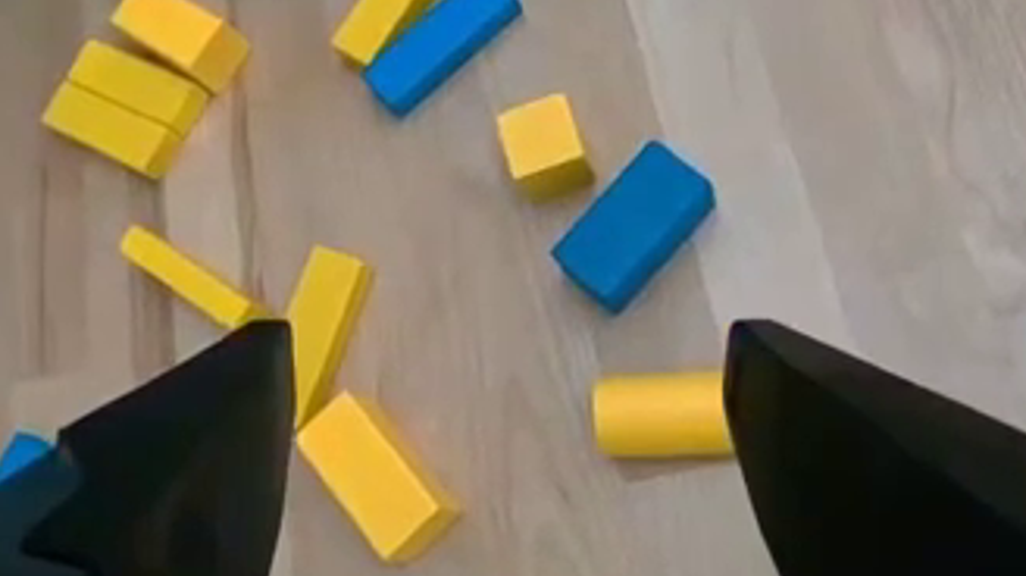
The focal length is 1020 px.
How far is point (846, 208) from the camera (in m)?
0.386
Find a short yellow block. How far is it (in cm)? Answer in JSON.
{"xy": [161, 20], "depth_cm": 49.2}
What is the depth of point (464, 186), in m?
0.441
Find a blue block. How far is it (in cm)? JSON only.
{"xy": [649, 211], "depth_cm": 38.3}
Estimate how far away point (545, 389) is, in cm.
40.0
